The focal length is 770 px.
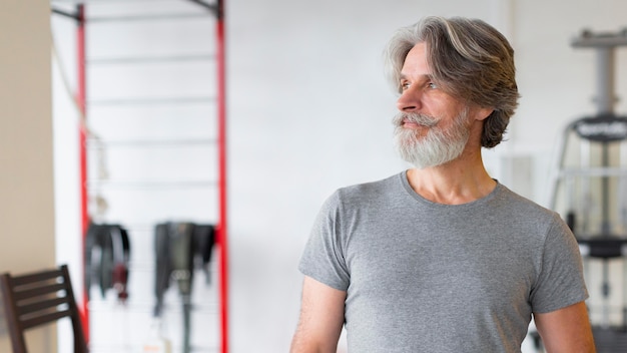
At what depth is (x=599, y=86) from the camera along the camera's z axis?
4.03 m

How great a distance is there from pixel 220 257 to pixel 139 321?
0.76m

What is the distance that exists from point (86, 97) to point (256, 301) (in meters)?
1.59

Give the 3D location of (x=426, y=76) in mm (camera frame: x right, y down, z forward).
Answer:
(244, -215, 1659)

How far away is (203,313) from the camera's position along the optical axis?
456 centimetres

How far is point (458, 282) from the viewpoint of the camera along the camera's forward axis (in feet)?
5.18

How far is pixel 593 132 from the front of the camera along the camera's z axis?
3.96 meters

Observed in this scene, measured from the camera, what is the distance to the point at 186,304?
422 cm

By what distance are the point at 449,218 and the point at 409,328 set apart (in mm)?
252

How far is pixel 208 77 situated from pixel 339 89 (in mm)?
776

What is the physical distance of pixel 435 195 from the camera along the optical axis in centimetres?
170

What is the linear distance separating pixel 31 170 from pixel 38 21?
1.75 feet

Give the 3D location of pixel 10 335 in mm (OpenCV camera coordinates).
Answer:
(-978, 513, 2479)

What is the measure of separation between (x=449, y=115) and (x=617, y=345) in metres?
2.57

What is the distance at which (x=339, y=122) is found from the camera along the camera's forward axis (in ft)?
14.4

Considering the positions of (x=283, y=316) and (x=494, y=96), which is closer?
(x=494, y=96)

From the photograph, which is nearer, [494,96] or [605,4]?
[494,96]

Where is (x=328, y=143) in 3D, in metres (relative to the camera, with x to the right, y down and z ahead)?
(0.08, -0.19, 4.42)

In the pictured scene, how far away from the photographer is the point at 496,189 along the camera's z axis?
67.6 inches

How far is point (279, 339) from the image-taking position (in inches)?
178
